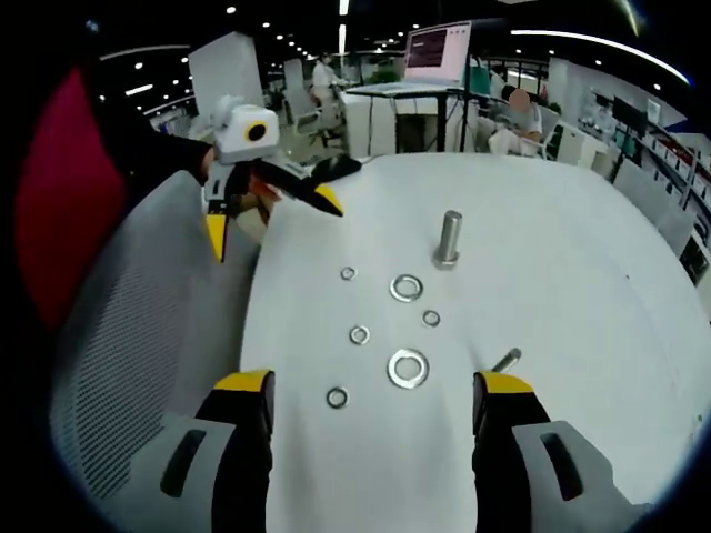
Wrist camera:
Question: Give me the range from the camera to the point at (546, 188). Use centimeters. Leave out the unit.
Answer: 41.0

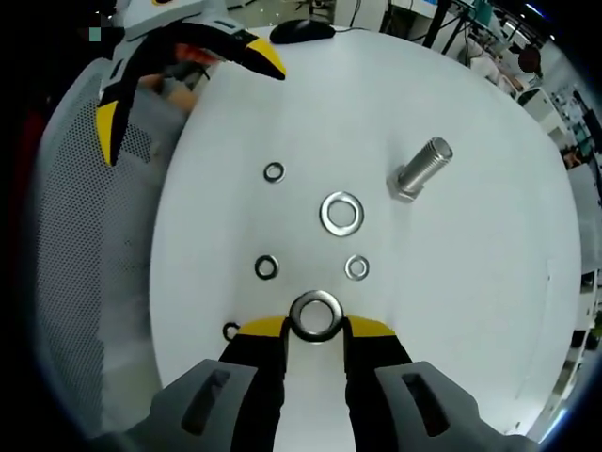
Question: Give me the range from the camera to the point at (245, 280). Use centimeters. Leave out the unit.
Answer: 14.9

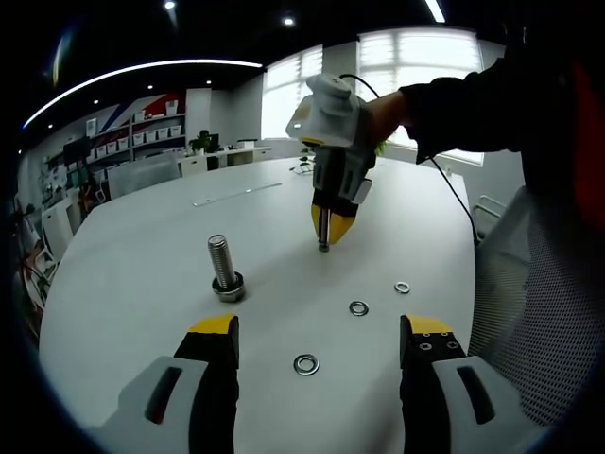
Question: Give me the range from the camera to the point at (245, 154). Use centimeters. Leave out the unit.
Answer: 330.8

